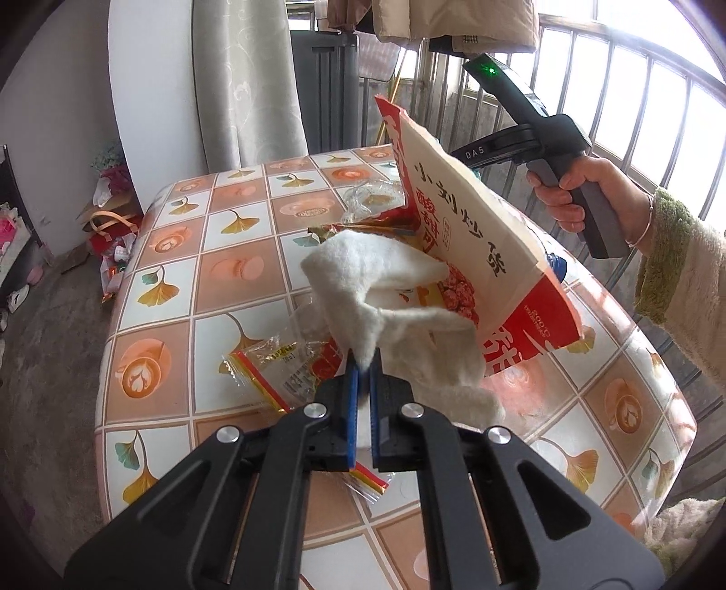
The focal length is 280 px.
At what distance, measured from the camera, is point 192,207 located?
375mm

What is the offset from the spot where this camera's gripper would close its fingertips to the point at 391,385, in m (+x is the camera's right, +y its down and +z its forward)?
(0.010, -0.001, -0.035)

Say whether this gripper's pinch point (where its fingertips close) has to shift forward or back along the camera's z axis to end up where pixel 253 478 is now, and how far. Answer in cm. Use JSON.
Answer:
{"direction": "back", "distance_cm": 6.8}

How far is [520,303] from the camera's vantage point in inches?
4.39

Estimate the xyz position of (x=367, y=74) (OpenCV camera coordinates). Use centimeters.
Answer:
(1.6, -103.7, 105.3)

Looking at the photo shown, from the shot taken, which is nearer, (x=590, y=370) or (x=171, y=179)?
(x=590, y=370)

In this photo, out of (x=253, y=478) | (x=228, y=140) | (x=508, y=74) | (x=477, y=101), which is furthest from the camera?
(x=477, y=101)

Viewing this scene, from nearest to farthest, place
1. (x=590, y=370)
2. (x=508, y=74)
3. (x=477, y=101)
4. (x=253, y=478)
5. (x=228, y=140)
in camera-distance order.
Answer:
(x=253, y=478), (x=508, y=74), (x=590, y=370), (x=228, y=140), (x=477, y=101)

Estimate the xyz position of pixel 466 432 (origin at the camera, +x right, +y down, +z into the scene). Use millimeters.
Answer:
(31, 43, 72)

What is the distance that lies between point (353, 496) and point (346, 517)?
0.01 m

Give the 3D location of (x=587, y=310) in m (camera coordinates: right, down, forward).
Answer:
(0.258, 0.024, 0.246)

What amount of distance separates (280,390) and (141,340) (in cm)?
15.8

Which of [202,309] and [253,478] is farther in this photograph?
[202,309]

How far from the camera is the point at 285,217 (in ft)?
1.14

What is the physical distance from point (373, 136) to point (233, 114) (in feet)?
3.44

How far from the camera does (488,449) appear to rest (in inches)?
2.36

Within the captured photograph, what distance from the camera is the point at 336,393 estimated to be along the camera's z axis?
0.09 meters

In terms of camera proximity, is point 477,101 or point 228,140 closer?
point 228,140

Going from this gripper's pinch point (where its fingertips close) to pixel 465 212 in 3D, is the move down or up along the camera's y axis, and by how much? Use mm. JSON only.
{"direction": "up", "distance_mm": 71}

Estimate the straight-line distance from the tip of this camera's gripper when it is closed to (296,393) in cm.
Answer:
7.0

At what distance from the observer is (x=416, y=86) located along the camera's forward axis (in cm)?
133.5

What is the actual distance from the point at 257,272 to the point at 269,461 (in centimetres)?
24.2

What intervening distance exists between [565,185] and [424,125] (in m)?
1.61

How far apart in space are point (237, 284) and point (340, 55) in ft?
2.88

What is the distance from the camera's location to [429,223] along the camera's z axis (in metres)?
0.19

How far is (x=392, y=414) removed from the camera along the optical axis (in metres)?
0.08

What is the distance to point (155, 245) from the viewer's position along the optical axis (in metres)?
0.30
